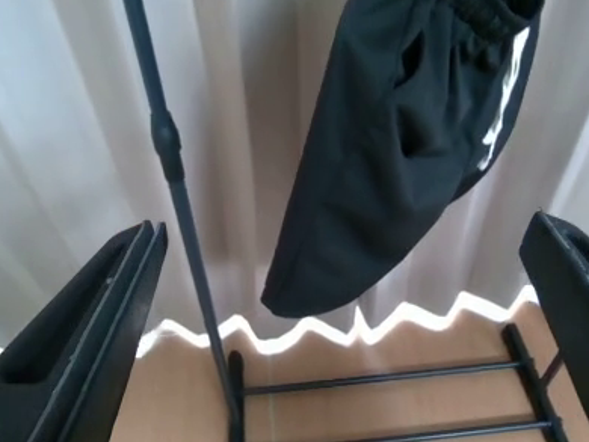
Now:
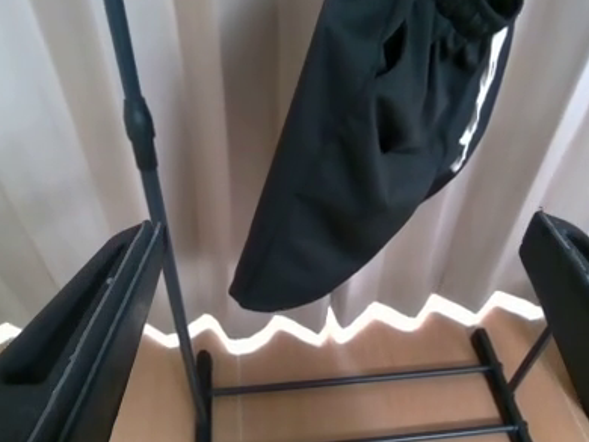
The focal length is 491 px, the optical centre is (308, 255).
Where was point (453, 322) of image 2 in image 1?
[484, 318]
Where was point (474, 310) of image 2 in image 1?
[505, 305]
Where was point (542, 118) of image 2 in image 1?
[569, 110]
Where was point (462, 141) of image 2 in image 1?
[486, 141]
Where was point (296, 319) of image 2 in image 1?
[325, 319]
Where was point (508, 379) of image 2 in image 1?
[540, 374]
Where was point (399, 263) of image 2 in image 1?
[426, 260]
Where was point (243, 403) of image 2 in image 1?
[275, 402]
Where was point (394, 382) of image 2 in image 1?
[425, 379]
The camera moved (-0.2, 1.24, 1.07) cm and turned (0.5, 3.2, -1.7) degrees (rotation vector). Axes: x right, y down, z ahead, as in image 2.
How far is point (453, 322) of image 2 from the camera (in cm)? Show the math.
Match in image 1: (484, 318)
Lens distortion: small
With the camera's turn undone = (484, 318) rotated by (-0.5, -3.2, 1.7) degrees = (452, 326)
Parallax in y = 326 − 322 = 4 px, too small to triangulate
Estimated depth ≈ 144.6 cm
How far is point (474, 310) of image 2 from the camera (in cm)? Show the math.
Match in image 1: (505, 305)
Lens distortion: small
With the camera's turn undone = (505, 305) rotated by (-0.5, -3.2, 1.7) degrees = (472, 314)
Parallax in y = 314 − 310 = 4 px, too small to triangulate
Estimated depth ≈ 140.8 cm
